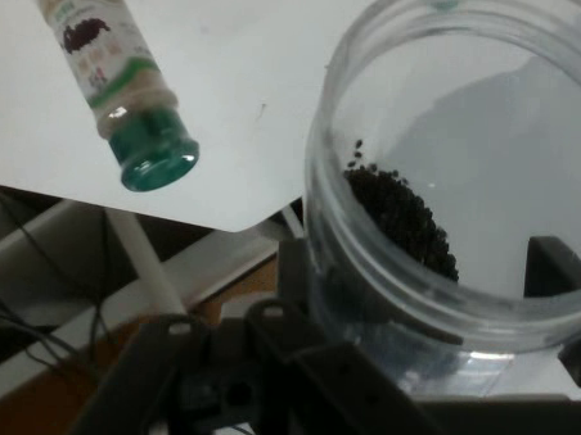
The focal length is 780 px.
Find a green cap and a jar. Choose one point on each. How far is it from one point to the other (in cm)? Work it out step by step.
Green cap: pixel (153, 146), depth ≈ 33.1 cm
Jar: pixel (116, 71), depth ≈ 34.2 cm
Gap across the image ≈ 3.8 cm
Depth gap = 34.2 − 33.1 = 1.1 cm
Straight-line distance = √(gap across the image² + depth gap²) = √(3.8² + 1.1²) = 4.0 cm
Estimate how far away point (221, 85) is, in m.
0.531
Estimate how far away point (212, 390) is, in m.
0.134
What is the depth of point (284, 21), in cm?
49.5
